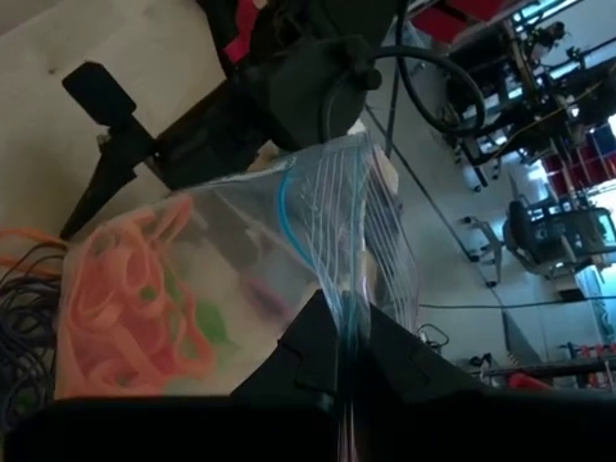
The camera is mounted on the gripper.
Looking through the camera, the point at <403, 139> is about 3.48 m away.
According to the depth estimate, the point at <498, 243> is 4.04 m from the camera.
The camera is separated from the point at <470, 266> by 3.77 m.
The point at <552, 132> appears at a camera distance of 3.94 m.
